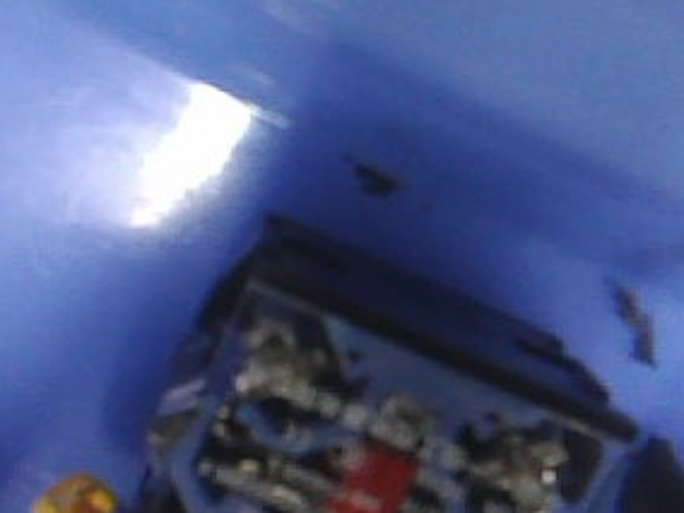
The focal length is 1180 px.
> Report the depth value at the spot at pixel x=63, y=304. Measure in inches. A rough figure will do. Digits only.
5
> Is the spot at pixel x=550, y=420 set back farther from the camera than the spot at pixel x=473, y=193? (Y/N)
N.
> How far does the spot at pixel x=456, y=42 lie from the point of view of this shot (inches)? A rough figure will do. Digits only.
4
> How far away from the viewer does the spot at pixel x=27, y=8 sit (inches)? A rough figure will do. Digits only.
4
